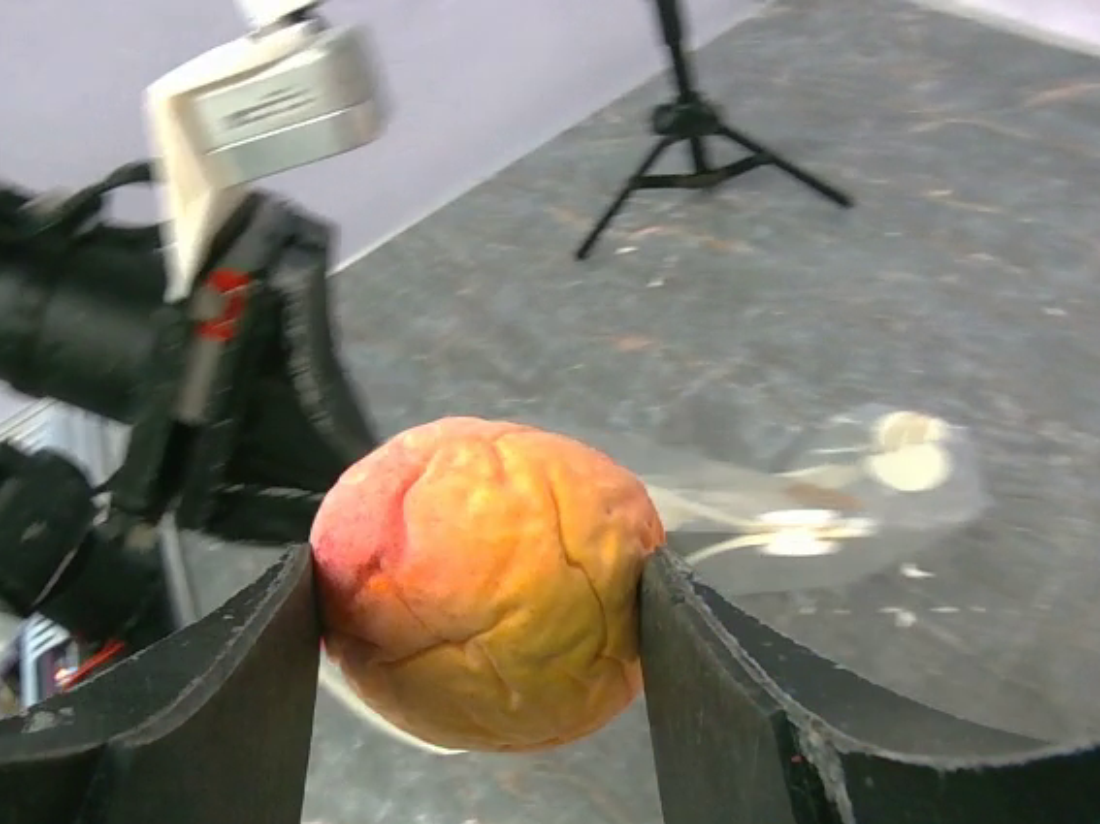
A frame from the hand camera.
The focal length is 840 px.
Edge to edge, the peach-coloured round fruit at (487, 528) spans fifty-two millimetres.
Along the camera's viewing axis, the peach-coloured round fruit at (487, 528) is one hundred twenty-eight millimetres out.
